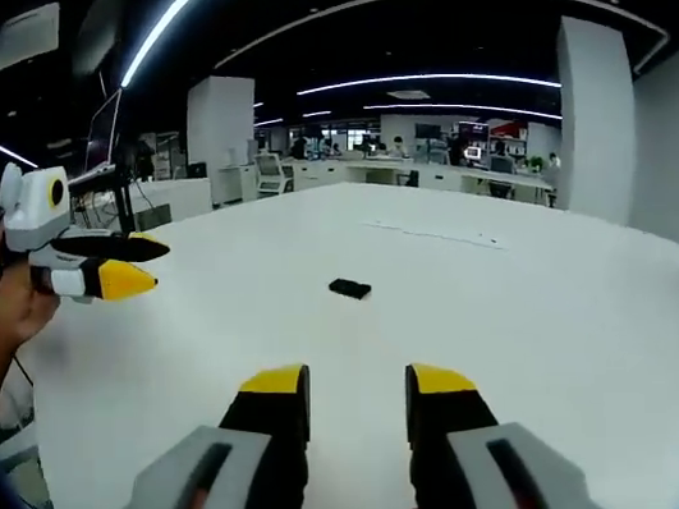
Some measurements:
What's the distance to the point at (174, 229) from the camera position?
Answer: 0.595 m
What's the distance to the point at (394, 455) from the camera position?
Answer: 0.113 m
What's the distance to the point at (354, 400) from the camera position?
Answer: 0.155 m
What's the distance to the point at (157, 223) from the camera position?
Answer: 1.821 m
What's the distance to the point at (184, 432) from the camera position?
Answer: 0.119 m
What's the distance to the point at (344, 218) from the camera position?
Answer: 0.637 m
